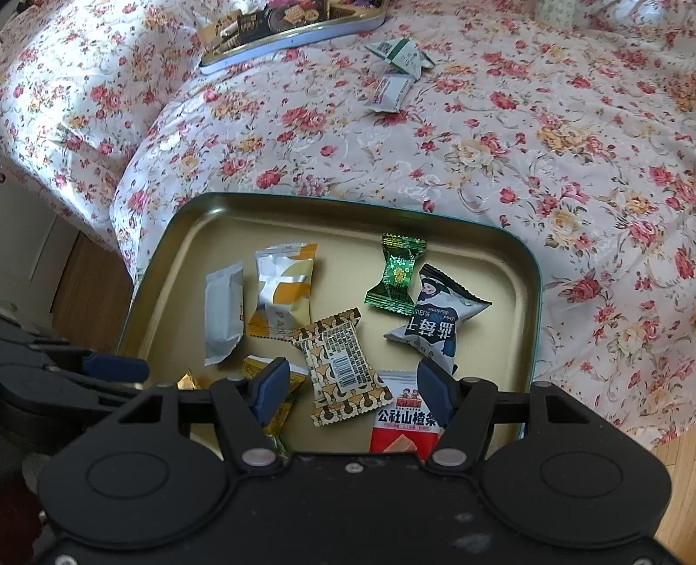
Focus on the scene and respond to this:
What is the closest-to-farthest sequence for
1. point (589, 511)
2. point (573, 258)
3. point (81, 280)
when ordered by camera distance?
point (589, 511)
point (573, 258)
point (81, 280)

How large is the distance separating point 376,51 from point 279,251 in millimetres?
229

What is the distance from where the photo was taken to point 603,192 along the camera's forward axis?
193 mm

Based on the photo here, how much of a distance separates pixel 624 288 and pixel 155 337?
38.7 centimetres

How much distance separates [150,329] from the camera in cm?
25.2

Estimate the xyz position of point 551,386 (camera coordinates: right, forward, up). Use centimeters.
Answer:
(5.8, 8.1, -3.0)

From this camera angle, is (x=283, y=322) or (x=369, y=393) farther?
(x=283, y=322)

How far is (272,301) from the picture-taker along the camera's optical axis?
22.3 cm

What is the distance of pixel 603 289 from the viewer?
182 millimetres

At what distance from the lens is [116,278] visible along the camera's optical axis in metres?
1.014

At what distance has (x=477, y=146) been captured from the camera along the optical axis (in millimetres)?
231

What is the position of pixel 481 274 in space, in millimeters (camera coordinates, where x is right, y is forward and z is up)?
(87, 214, 8)

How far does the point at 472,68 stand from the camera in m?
0.270

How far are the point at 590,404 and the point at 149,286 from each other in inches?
15.17

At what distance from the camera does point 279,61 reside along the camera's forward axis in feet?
1.156

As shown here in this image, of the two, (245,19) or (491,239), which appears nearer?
(491,239)

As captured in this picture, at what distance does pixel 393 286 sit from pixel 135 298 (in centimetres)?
21.9

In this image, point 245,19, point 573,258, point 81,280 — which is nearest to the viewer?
point 573,258

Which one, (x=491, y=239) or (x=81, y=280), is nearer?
(x=491, y=239)

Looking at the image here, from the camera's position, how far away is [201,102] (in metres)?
0.357

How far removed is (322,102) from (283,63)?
5.31 inches

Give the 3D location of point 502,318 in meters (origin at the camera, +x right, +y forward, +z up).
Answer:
(0.098, 0.201, -0.022)

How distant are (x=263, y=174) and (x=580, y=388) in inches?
12.63
